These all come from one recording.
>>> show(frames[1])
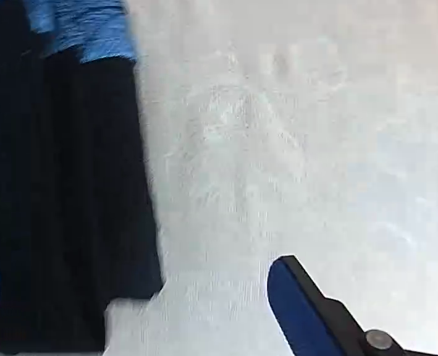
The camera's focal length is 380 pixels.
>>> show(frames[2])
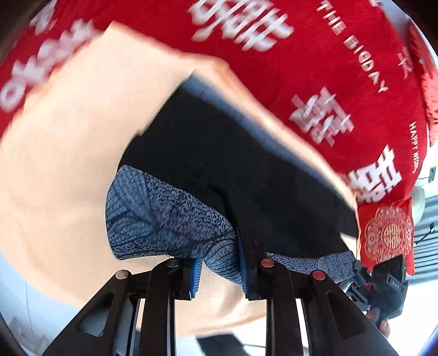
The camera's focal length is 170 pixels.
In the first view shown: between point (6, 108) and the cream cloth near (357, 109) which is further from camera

the cream cloth near (357, 109)

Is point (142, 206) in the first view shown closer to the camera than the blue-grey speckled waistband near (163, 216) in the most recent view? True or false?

false

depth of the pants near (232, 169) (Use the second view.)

about 10.5 inches

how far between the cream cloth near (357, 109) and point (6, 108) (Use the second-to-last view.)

about 7.6 inches

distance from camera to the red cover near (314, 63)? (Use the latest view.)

about 10.3 inches

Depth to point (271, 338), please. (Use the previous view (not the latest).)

about 8.8 inches

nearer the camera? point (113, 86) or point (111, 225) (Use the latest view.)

point (111, 225)

